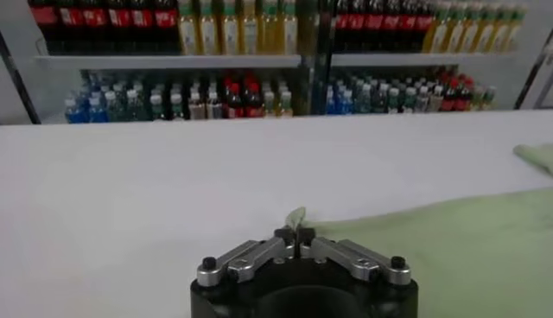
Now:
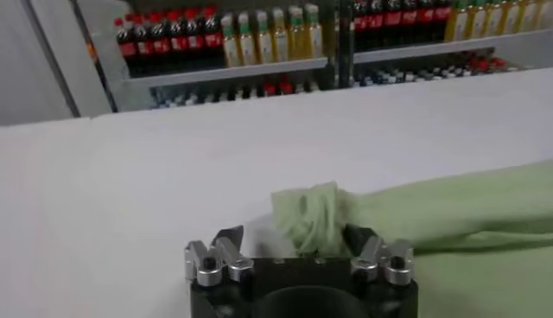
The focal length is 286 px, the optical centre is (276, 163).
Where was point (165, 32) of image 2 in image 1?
[100, 1]
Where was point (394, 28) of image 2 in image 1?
[375, 32]
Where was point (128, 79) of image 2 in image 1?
[45, 55]
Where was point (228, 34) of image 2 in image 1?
[185, 14]
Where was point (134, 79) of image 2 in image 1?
[54, 56]
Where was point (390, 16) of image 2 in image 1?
[371, 18]
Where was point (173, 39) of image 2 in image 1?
[111, 10]
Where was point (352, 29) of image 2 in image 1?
[332, 27]
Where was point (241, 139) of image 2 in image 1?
[209, 204]
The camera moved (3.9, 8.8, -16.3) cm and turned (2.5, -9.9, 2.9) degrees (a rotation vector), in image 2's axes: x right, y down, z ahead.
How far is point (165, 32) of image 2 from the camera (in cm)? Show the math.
Same point in image 1: (100, 1)
Lens distortion: small
Without the rotation = (100, 1) rotated by (-2.5, 9.9, -2.9) degrees = (158, 37)
Parallax in x = 158 − 165 = -7 px, too small to triangulate
Depth by eye ≈ 114.7 cm
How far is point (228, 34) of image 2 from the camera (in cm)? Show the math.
Same point in image 1: (185, 14)
Lens distortion: small
Without the rotation = (185, 14) rotated by (-2.5, 9.9, -2.9) degrees = (232, 38)
Parallax in x = 232 − 228 = 4 px, too small to triangulate
Depth by eye ≈ 116.5 cm
